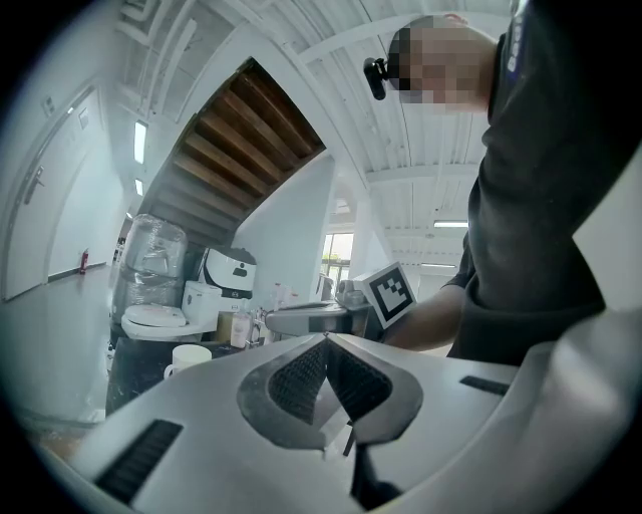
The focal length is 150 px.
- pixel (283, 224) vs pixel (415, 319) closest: Pixel (415, 319)
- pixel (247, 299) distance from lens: 1.50 m
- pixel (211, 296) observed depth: 0.92 m
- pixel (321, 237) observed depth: 1.48 m
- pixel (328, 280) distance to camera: 2.07 m
